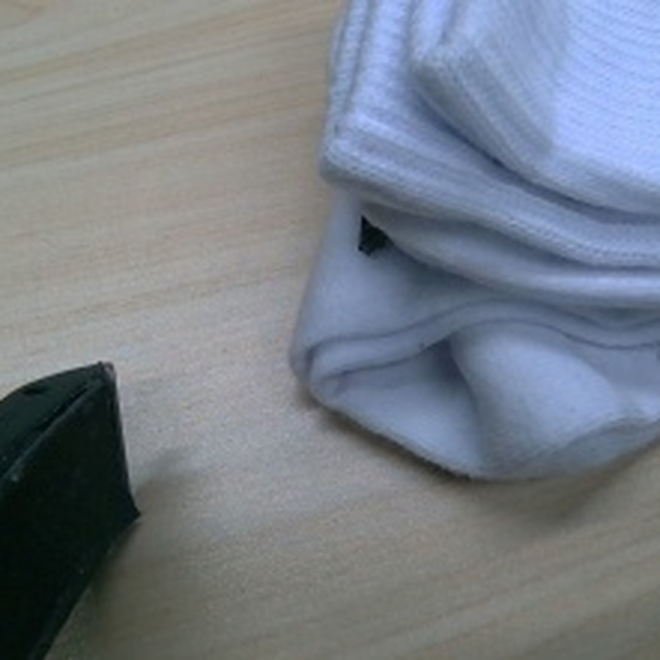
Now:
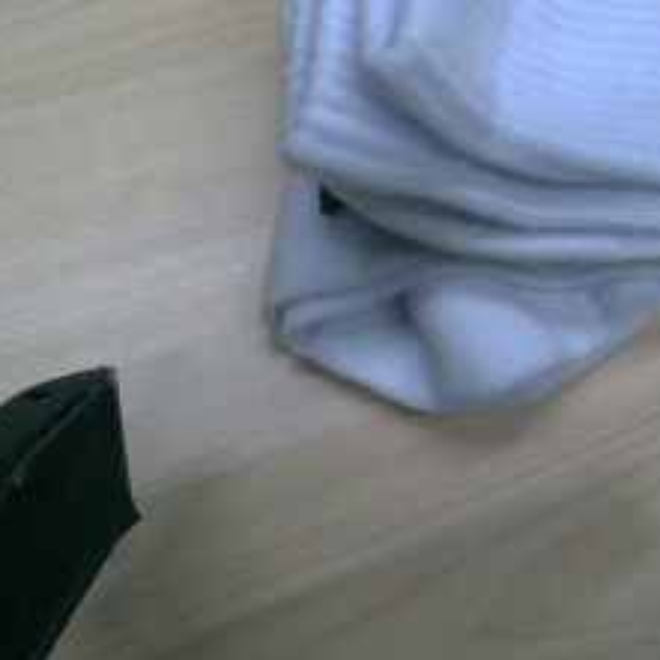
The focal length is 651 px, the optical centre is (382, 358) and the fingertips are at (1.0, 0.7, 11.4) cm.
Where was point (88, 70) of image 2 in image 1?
[138, 126]
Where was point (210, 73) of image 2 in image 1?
[257, 131]
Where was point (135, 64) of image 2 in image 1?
[185, 122]
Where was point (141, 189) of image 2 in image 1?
[178, 236]
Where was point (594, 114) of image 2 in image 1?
out of view
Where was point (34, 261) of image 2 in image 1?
[58, 302]
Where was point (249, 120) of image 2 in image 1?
[293, 175]
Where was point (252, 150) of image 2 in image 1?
[294, 202]
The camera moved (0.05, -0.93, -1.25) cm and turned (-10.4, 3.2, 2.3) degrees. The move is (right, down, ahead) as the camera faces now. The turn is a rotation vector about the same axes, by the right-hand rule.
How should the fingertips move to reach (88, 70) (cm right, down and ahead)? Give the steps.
In image 1: (138, 126)
Lens distortion: small
With the camera's turn undone = (138, 126) rotated by (10.4, -3.2, -2.3) degrees = (59, -14)
Shift in y = -14 - 70 = -84 px
Pixels from centre = -14 - 358 = -372 px
Depth = (focal length × move down - pixels from centre × move ahead) / shift = (651 × (-0.93) - (-372) × (-1.25)) / (-84) = (-605.43 - 465) / (-84) = -1070.43 / (-84) = 12.7 cm
Right of the camera = (x - centre x) × depth / focal length = (88 - 382) × 12.7 / 651 = -5.7 cm
Down from the camera = (y - centre y) × depth / focal length = (70 - 358) × 12.7 / 651 = -5.6 cm
Offset = (right, down, depth) - fingertips = (-5.7, -5.6, 12.7) - (1.0, 0.7, 11.4) = (-6.7, -6.3, 1.3) cm
Is that point where the fingertips would close? no
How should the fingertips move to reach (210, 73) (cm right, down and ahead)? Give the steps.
In image 1: (257, 131)
Lens distortion: small
With the camera's turn undone = (257, 131) rotated by (10.4, -3.2, -2.3) degrees = (194, -10)
Shift in y = -10 - 73 = -83 px
Pixels from centre = -10 - 358 = -368 px
Depth = (focal length × move down - pixels from centre × move ahead) / shift = (651 × (-0.93) - (-368) × (-1.25)) / (-83) = (-605.43 - 460) / (-83) = -1065.43 / (-83) = 12.8 cm
Right of the camera = (x - centre x) × depth / focal length = (210 - 382) × 12.8 / 651 = -3.4 cm
Down from the camera = (y - centre y) × depth / focal length = (73 - 358) × 12.8 / 651 = -5.6 cm
Offset = (right, down, depth) - fingertips = (-3.4, -5.6, 12.8) - (1.0, 0.7, 11.4) = (-4.4, -6.3, 1.4) cm
Is that point where the fingertips would close? no
